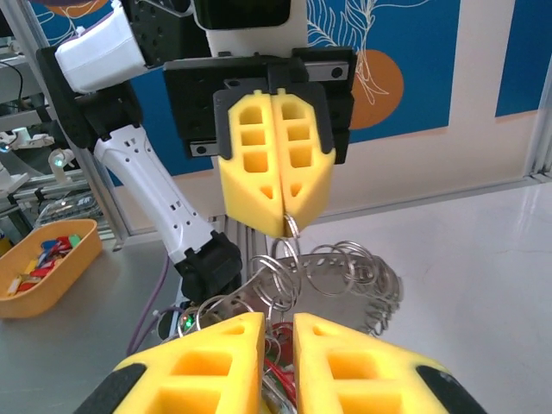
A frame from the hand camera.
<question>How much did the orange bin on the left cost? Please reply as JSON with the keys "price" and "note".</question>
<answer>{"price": null, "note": "The photo doesn't show what the bin cost, so I can't tell."}</answer>
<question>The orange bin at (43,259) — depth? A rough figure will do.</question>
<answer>About 29 inches</answer>
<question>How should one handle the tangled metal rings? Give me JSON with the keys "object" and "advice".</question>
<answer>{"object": "tangled metal rings", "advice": "Grip one ring at a time and lift slowly, shaking gently to free it from the others without bending it."}</answer>
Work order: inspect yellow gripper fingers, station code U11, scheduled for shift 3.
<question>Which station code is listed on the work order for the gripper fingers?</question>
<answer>The station code listed is U11.</answer>
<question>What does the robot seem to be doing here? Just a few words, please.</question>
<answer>Picking up metal wire rings.</answer>
